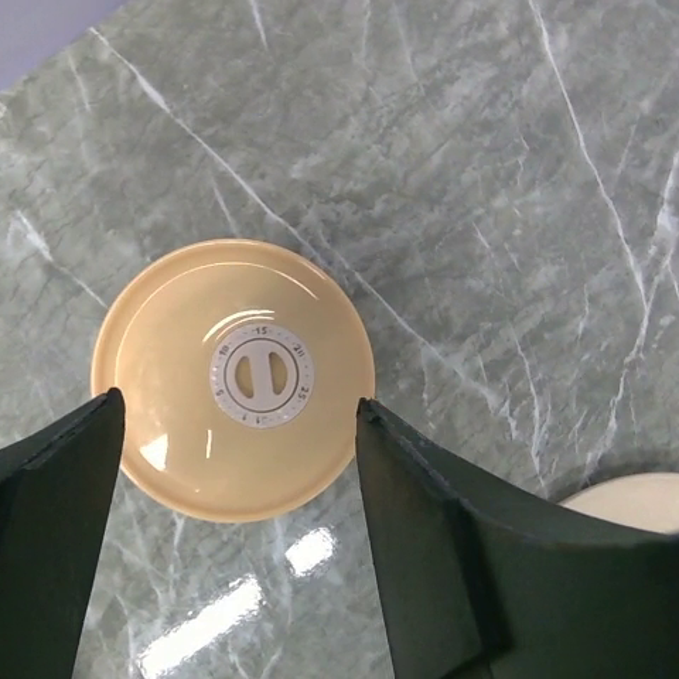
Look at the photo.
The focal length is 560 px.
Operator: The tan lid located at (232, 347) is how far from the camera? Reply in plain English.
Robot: Its depth is about 9.0 inches.
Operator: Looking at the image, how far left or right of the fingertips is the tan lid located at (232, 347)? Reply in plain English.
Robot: 0.3 inches to the left to line up with the tan lid located at (232, 347).
